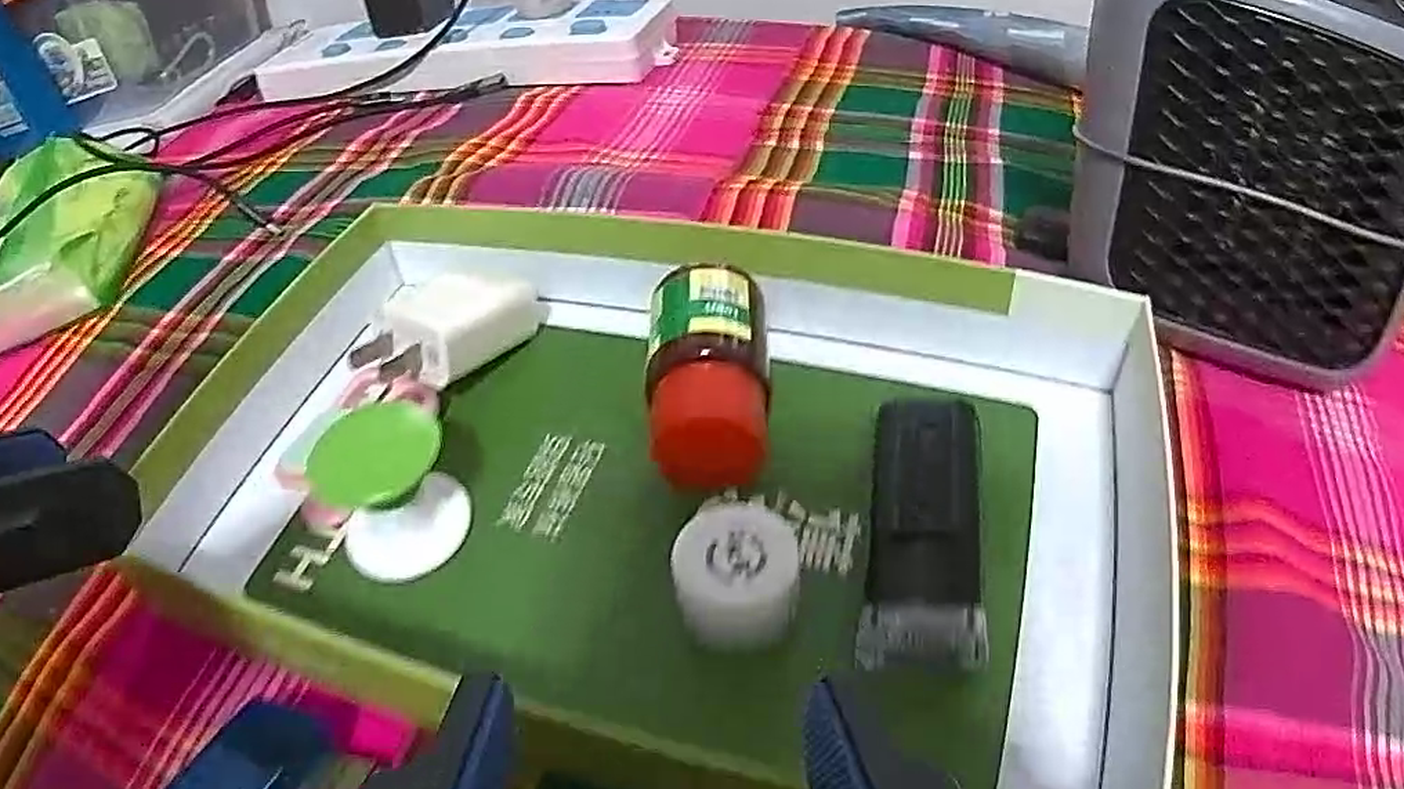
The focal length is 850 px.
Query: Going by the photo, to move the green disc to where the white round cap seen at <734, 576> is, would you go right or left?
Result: Right.
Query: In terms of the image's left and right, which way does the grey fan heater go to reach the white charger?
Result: Left.
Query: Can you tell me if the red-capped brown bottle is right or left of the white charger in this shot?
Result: Right.
